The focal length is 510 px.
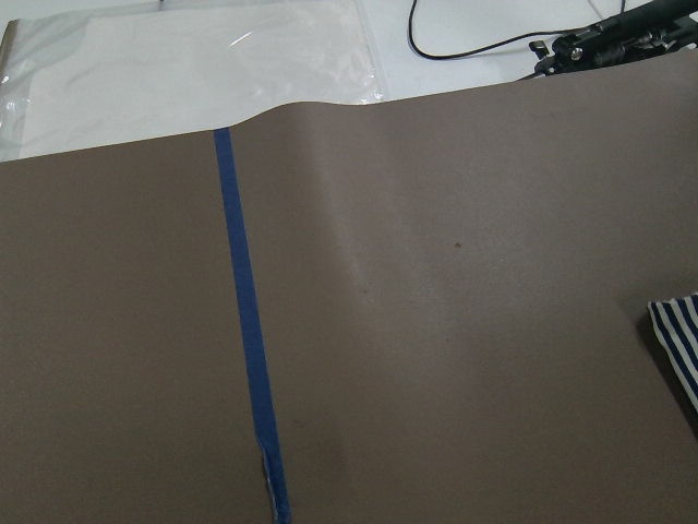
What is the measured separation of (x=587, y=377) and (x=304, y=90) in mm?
363

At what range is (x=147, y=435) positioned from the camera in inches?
9.31

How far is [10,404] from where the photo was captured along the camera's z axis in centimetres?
24.2

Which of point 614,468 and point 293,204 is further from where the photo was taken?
point 293,204

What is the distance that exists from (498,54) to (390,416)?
1.388 feet

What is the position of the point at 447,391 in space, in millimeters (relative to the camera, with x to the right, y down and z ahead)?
(48, 61, 247)

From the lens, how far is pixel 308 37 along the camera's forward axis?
0.52 meters

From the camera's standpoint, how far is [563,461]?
0.23 m

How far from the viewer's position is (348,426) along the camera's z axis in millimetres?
239

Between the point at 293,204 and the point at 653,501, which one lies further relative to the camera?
the point at 293,204

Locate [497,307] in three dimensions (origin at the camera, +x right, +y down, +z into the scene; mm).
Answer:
(78, 22, 269)

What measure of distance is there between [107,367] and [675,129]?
0.37m

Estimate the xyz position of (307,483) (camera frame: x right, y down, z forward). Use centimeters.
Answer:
(-1.9, 9.8, 22.7)

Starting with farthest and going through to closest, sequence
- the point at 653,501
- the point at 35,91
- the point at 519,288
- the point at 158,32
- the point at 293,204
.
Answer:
1. the point at 158,32
2. the point at 35,91
3. the point at 293,204
4. the point at 519,288
5. the point at 653,501

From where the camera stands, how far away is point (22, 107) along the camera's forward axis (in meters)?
0.47

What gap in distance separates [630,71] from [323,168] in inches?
9.13

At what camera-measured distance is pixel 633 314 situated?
26.7 cm

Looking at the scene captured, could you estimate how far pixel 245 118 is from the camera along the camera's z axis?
0.47 m

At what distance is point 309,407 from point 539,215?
172mm

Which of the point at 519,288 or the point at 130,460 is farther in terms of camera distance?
the point at 519,288

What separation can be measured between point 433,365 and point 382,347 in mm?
27

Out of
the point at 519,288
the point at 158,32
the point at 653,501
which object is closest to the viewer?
the point at 653,501

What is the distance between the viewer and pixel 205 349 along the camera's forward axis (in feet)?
0.84
